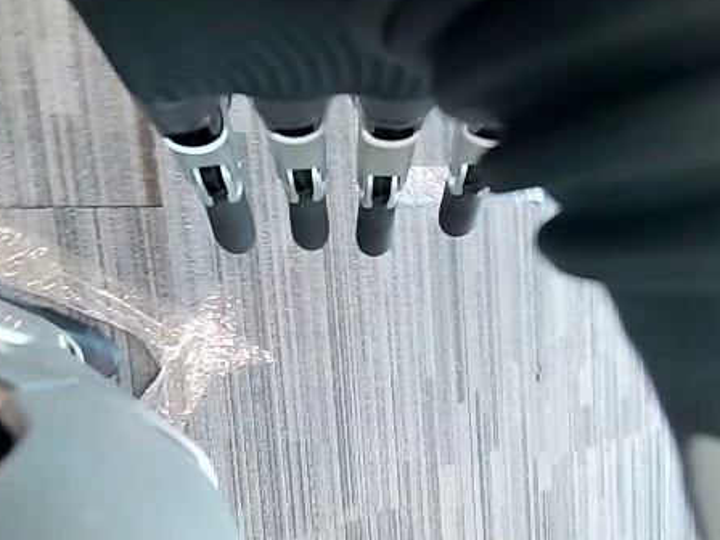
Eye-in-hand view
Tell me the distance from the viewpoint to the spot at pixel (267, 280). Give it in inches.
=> 23 in
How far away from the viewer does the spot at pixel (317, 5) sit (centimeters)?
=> 7 cm
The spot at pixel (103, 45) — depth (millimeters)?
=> 79 mm
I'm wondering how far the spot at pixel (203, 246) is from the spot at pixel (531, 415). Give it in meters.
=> 0.59 m
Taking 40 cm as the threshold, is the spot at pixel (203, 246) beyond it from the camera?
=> Yes
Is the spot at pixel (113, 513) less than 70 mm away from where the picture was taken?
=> No
